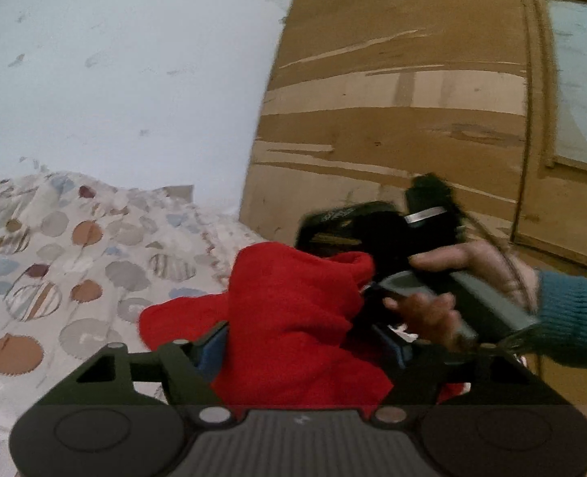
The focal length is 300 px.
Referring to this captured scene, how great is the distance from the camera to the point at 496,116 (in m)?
0.65

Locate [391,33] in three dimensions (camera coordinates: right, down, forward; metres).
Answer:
(0.367, -0.799, 0.921)

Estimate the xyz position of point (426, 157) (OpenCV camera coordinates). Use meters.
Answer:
(0.400, -0.250, 0.830)

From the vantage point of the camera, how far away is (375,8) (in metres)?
0.97

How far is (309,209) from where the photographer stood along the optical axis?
1.23 meters

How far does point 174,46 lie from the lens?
120.1 cm

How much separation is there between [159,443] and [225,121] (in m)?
1.62

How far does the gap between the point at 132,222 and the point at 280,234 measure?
2.848 ft

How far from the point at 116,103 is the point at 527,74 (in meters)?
1.59

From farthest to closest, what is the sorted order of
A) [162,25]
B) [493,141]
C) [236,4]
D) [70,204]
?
1. [236,4]
2. [162,25]
3. [493,141]
4. [70,204]

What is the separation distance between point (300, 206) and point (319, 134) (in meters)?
0.32

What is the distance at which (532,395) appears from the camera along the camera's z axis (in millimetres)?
50

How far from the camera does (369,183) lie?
3.276 ft

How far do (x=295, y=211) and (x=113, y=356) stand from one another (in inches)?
48.25

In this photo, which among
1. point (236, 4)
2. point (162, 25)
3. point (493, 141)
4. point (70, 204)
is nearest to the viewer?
point (70, 204)

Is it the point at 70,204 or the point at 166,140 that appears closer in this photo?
the point at 70,204

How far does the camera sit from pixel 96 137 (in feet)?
3.65

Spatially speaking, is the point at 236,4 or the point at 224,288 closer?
the point at 224,288

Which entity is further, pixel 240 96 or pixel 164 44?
pixel 240 96

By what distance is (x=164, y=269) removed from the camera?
461 millimetres

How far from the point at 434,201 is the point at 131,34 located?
5.102 feet

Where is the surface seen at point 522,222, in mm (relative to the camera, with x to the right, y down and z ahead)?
(577, -49, 600)

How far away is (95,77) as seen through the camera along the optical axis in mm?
1020
